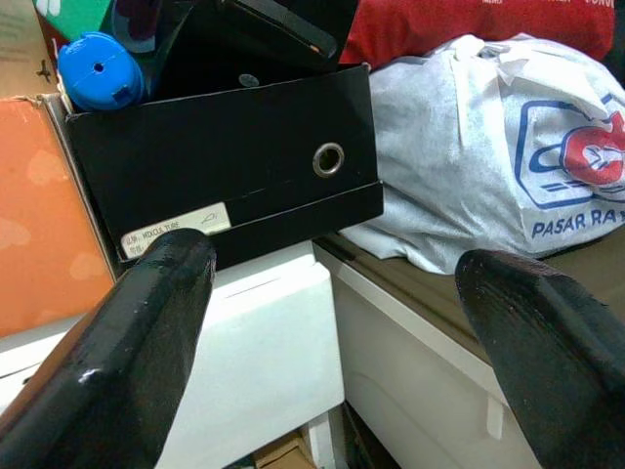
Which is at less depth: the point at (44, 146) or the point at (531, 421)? point at (531, 421)
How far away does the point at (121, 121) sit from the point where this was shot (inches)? 9.0
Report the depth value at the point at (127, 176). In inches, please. 9.5
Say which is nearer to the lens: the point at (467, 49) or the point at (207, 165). point at (207, 165)
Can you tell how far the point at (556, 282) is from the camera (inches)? 2.8
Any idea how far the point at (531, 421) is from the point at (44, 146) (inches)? 10.2
